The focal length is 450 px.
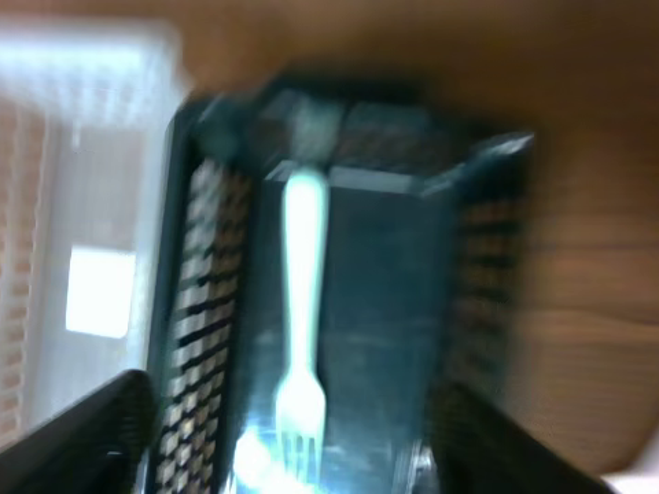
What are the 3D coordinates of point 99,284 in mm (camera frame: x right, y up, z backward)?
(-135, -22, -250)

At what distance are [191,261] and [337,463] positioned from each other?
0.443 ft

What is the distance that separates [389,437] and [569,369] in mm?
96

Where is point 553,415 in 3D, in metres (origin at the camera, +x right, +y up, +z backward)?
(0.112, -0.085, -0.234)

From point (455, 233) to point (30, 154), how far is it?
0.232 meters

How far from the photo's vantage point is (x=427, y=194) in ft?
0.756

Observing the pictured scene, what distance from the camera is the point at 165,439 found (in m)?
0.176

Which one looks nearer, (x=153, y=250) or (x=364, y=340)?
(x=153, y=250)

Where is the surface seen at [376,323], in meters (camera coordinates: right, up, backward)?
(0.024, -0.039, -0.234)

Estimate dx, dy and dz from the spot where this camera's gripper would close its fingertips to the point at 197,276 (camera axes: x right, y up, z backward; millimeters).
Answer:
(-48, 22, -92)

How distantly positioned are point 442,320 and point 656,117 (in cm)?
14.1

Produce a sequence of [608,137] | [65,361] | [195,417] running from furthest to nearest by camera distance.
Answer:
[65,361]
[608,137]
[195,417]

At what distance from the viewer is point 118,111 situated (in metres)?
0.214

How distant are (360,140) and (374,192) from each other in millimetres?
62

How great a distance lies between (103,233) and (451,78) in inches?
8.29

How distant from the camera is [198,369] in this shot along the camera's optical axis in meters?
0.200

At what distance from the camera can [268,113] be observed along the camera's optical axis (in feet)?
0.513

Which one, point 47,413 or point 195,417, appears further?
point 47,413

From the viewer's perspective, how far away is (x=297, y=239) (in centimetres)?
23.1

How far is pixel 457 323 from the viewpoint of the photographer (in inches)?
8.88

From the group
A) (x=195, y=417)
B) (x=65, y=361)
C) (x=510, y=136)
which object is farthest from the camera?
(x=65, y=361)

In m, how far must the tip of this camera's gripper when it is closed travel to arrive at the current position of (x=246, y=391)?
0.154

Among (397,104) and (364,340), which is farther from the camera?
(364,340)

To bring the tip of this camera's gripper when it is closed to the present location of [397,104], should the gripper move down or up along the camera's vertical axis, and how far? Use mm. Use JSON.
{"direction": "up", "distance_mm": 82}

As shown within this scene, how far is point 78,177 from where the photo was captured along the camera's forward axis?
0.819 feet

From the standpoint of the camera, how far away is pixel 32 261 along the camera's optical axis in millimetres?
243

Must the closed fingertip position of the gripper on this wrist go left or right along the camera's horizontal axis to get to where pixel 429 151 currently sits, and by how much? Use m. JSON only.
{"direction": "right", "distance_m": 0.047}
